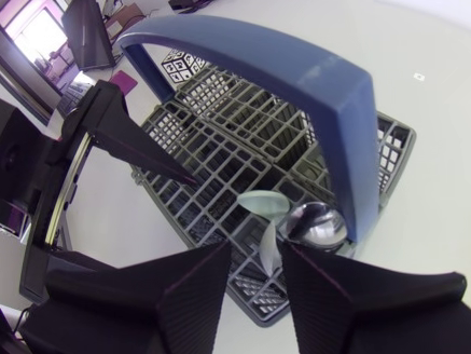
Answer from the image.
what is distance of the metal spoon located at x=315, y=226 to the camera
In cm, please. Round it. 12 cm
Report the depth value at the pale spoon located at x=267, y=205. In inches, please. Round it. 5 in
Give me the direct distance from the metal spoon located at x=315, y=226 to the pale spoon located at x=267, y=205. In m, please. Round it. 0.03 m
